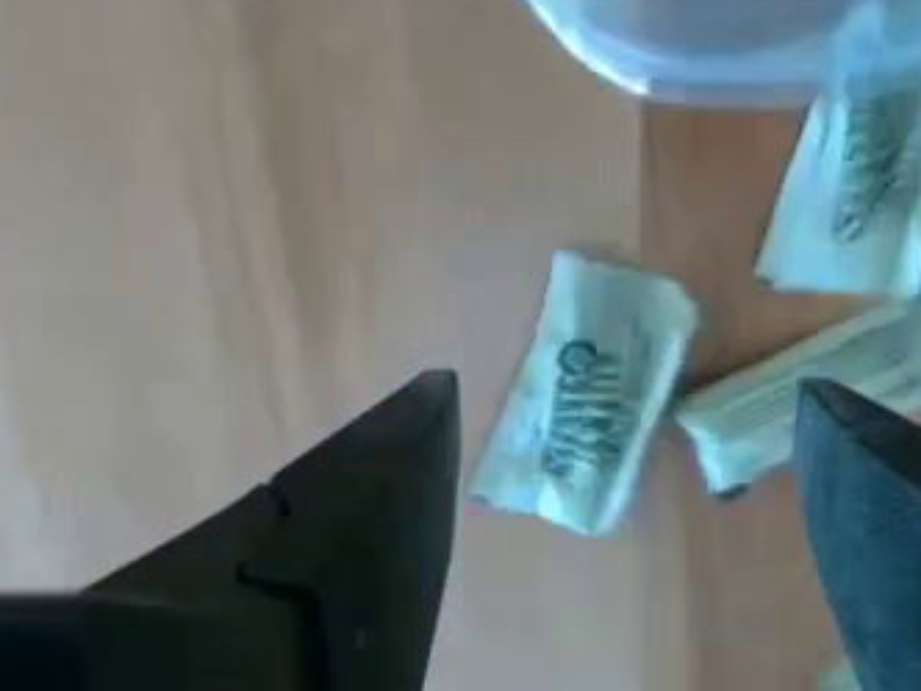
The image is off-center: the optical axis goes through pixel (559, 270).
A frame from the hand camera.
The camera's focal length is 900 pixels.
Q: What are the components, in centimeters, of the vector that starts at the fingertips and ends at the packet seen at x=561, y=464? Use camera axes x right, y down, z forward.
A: (-0.9, 2.2, 8.1)
